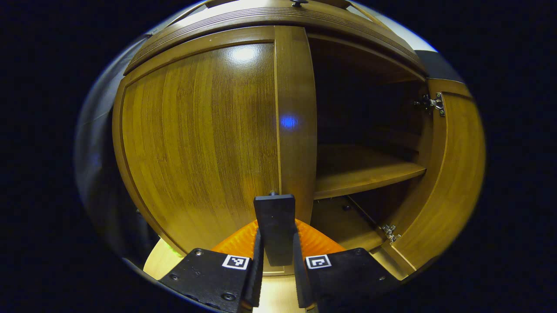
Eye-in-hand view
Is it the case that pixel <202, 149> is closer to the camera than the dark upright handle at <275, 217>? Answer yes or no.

no

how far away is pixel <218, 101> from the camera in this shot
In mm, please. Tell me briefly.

The z-distance from the camera to pixel <218, 101> is 111 mm.

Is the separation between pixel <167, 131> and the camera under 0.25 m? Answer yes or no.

yes

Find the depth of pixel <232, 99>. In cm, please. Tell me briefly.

Pixel <232, 99> sits 11.1 cm from the camera.

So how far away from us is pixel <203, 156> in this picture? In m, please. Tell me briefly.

The estimated depth of pixel <203, 156> from the camera is 0.133 m.

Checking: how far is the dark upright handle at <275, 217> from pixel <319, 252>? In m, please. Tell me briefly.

distance from the dark upright handle at <275, 217> to pixel <319, 252> is roughly 0.047 m

